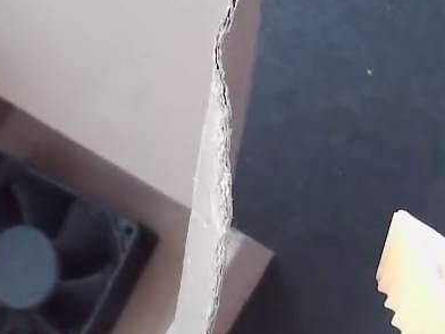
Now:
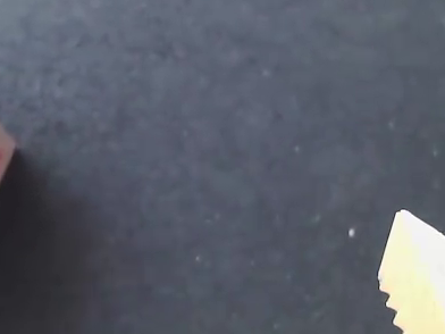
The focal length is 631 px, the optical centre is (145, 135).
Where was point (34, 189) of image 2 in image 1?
[285, 306]
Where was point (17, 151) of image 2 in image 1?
[270, 261]
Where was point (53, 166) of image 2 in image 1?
[310, 284]
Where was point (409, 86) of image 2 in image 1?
out of view
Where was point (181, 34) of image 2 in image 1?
out of view
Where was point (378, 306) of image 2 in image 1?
out of view
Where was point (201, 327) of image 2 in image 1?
out of view
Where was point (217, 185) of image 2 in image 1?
out of view
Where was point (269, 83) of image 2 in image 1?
out of view
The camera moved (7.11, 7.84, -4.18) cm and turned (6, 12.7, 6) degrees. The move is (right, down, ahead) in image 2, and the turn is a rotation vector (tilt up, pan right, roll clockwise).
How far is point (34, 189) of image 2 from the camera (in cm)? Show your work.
Match in image 1: (285, 306)
Lens distortion: too large to triangulate
Estimated depth: about 32.1 cm
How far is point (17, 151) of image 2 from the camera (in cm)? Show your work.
Match in image 1: (270, 261)
Lens distortion: too large to triangulate
Estimated depth: about 33.0 cm
